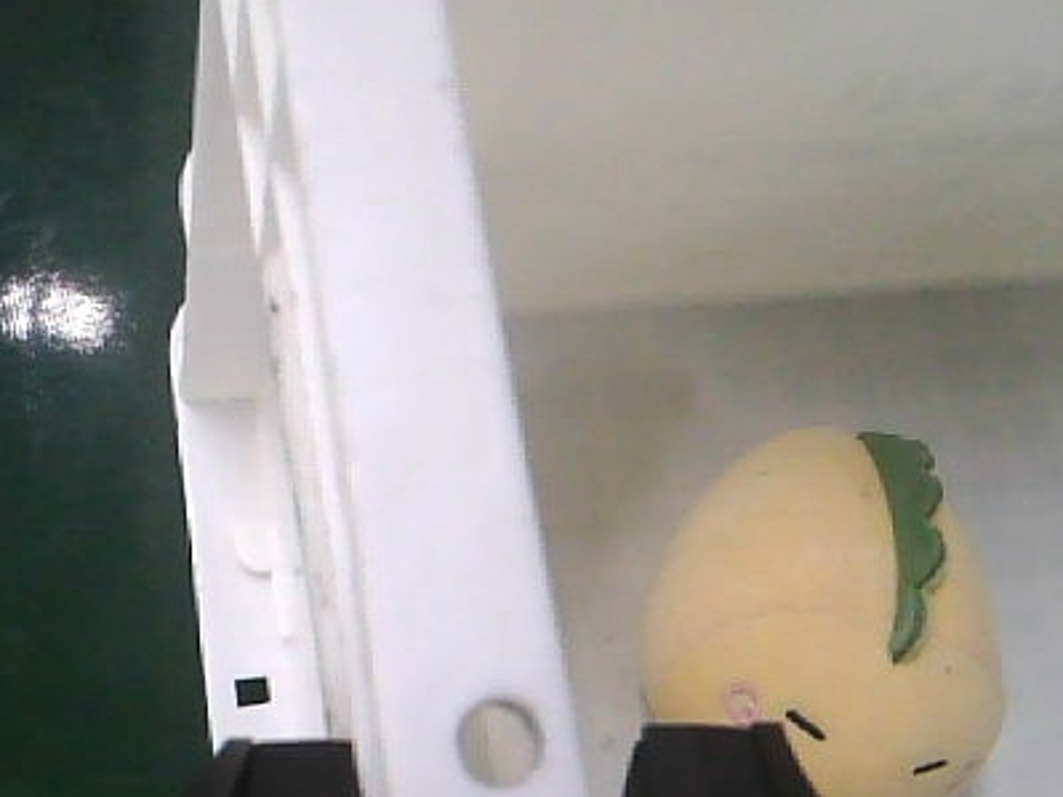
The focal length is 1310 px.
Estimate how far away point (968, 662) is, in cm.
26.5
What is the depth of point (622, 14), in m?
0.23
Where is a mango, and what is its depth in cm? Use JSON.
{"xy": [824, 625], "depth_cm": 26.1}
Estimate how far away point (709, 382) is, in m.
0.37
